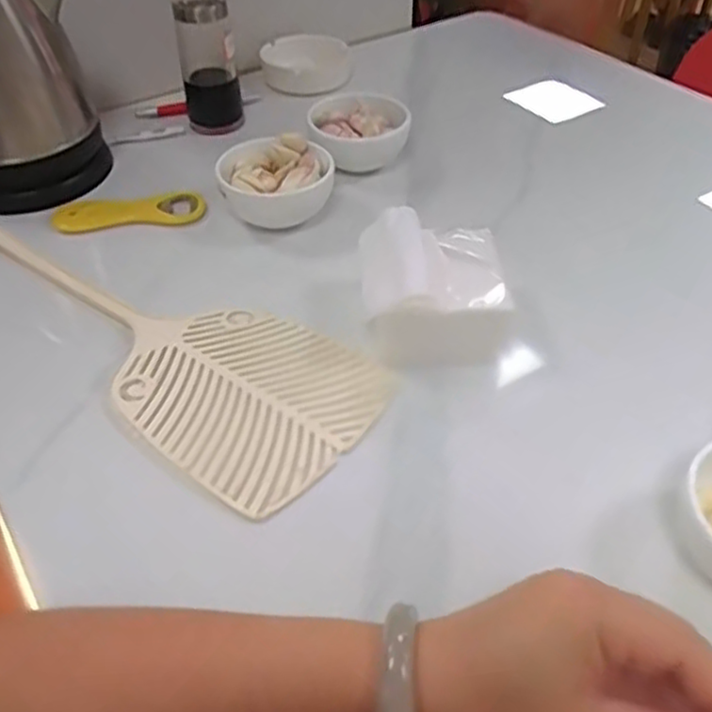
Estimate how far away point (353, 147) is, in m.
0.651
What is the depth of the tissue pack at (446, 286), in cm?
49.0
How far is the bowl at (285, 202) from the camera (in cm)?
61.3
